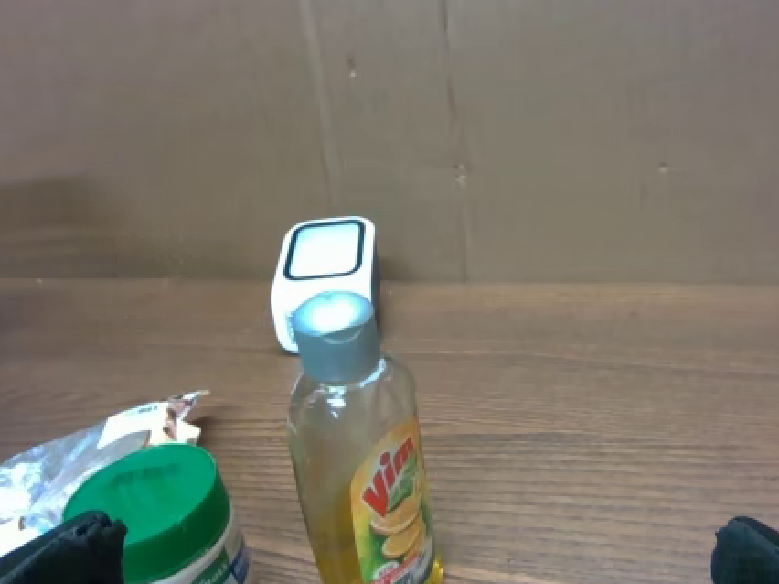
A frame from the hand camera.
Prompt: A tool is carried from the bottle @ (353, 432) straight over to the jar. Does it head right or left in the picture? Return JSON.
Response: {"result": "left"}

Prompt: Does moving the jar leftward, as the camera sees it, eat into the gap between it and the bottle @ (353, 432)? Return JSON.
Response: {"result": "no"}

